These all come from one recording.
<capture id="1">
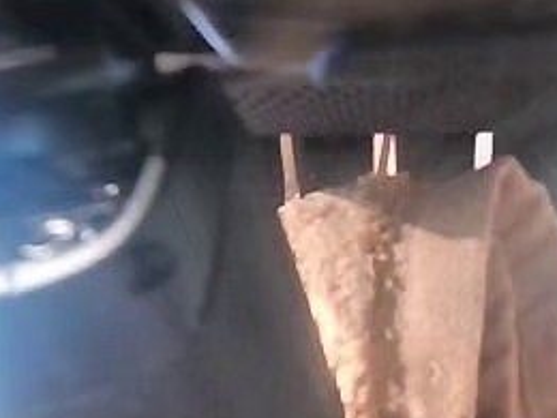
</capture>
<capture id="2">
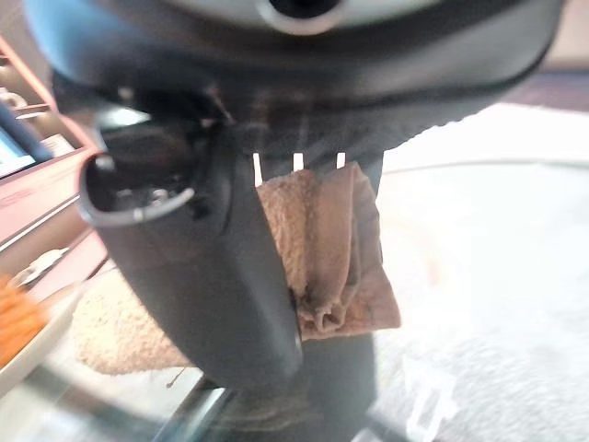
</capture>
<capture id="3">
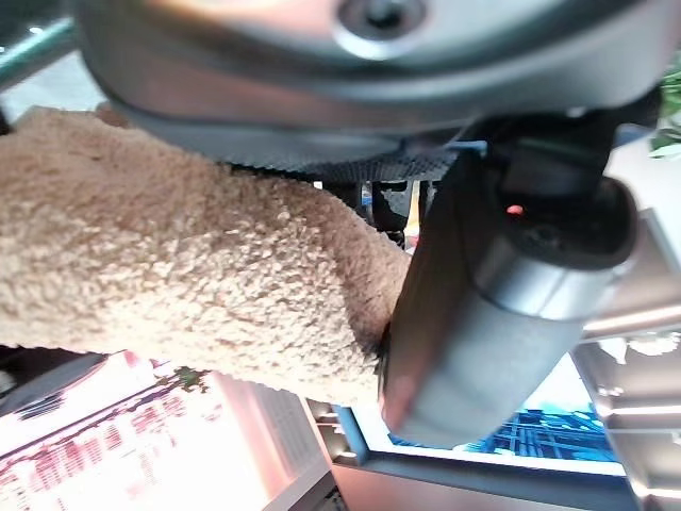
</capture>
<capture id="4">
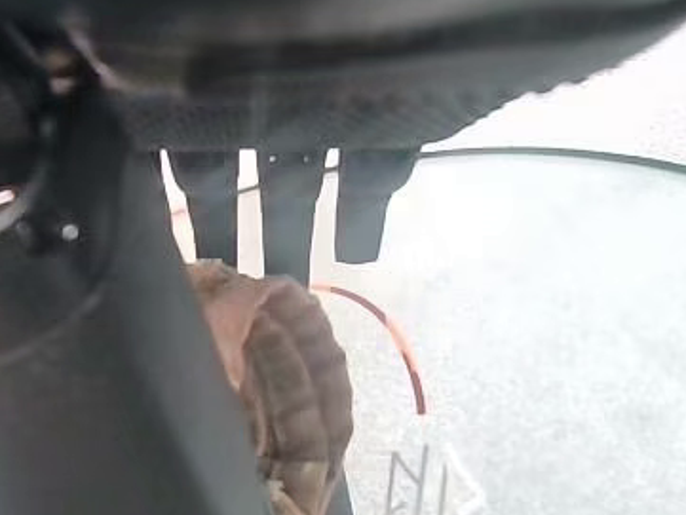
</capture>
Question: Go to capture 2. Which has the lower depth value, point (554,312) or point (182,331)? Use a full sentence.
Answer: Comparing point (554,312) and point (182,331), the smaller distance from the camera belongs to point (182,331).

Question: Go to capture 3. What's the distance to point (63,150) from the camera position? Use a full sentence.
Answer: The estimated depth of point (63,150) from the camera is 9.1 centimetres.

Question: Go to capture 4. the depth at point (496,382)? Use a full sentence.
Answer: The distance between the lens and point (496,382) is 57.5 centimetres.

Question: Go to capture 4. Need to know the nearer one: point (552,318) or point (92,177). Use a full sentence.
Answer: Between point (552,318) and point (92,177), the lens is nearest to point (92,177).

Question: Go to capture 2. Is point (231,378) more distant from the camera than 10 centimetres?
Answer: nope

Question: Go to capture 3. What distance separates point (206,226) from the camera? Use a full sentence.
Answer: The distance from the camera to point (206,226) is 8.8 centimetres.

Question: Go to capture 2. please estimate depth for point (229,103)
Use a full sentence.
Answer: The estimated depth of point (229,103) from the camera is 5.1 centimetres.

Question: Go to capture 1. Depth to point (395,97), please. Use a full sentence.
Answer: Point (395,97) sits 6.4 centimetres from the camera.

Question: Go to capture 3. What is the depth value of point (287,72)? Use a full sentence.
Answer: The z-distance from the camera to point (287,72) is 5.2 centimetres.

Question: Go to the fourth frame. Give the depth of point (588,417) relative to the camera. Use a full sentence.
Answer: The estimated depth of point (588,417) from the camera is 52.2 centimetres.

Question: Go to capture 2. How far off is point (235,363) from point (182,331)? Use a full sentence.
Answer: The distance from point (182,331) to point (235,363) is 1.9 centimetres.

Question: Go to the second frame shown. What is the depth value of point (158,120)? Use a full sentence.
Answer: The estimated depth of point (158,120) from the camera is 4.9 centimetres.

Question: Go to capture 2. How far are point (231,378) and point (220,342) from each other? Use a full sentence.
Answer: distance from point (231,378) to point (220,342) is roughly 1.8 centimetres

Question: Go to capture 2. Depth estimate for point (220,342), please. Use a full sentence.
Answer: The scene depth at point (220,342) is 7.0 centimetres.

